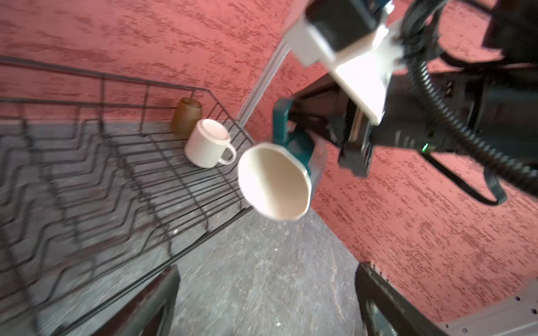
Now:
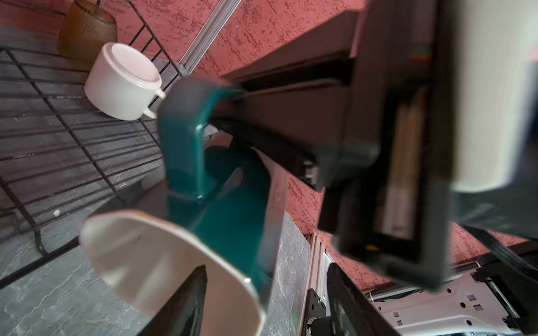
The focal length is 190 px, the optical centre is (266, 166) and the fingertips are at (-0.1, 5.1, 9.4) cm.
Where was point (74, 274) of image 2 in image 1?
[187, 273]
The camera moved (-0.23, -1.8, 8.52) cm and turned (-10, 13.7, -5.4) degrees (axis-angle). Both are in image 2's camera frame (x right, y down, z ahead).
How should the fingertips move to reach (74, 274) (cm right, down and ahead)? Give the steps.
Match in image 1: (187, 273)
Lens distortion: small
Corrected for the turn = (187, 273) rotated by (10, -13.7, 5.4) degrees = (127, 234)
Disparity in x = 127 - 74 = 53 px
Pixels from centre = 127 - 266 = -139 px
Depth = (focal length * move right - pixels from centre * move ahead) / disparity = (190 * (-0.23) - (-139) * 8.52) / 53 = (-43.7 - (-1184.28)) / 53 = 1140.58 / 53 = 21.5 cm
Right of the camera ~ -21.9 cm
Down from the camera ~ 11.5 cm
Offset = (right, down, depth) - fingertips = (-21.9, 11.5, 21.5) - (-0.1, 5.1, 9.4) = (-21.8, 6.4, 12.1) cm
If I closed now, would that point be between the fingertips? no
